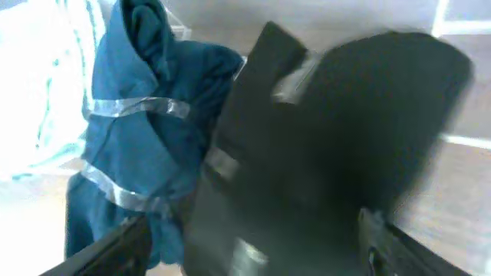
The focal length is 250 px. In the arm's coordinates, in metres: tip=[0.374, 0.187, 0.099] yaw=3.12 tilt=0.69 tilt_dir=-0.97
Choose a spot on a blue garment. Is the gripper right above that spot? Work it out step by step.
Blue garment: at (147, 146)
Going straight down, the gripper lands at: (305, 197)
Gap right in the image ≈ -0.096 m
Gap up in the image ≈ 0.038 m
Image right, in the arm's axes = (cos(yaw), sin(yaw)) = (cos(3.12), sin(3.12)) = (-1.000, 0.022)
Image up, in the arm's axes = (-sin(yaw), cos(yaw)) = (-0.022, -1.000)
Move = gap right × image right + gap up × image up = -0.096 × (-1.000, 0.022) + 0.038 × (-0.022, -1.000) = (0.095, -0.040) m
Target = tip + move = (0.374, 0.187) + (0.095, -0.040) = (0.469, 0.147) m
Length of the move = √(0.095² + (-0.040)²) = 0.103 m
Lined up (within 0.02 m)? 0.103 ≥ 0.02, so no
